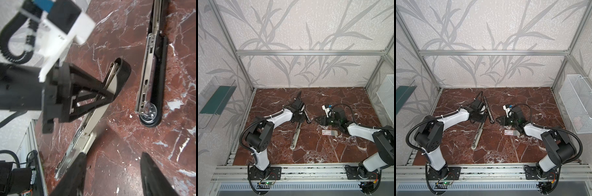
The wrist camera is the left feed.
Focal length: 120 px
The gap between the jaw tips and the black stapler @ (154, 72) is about 6.2 inches.
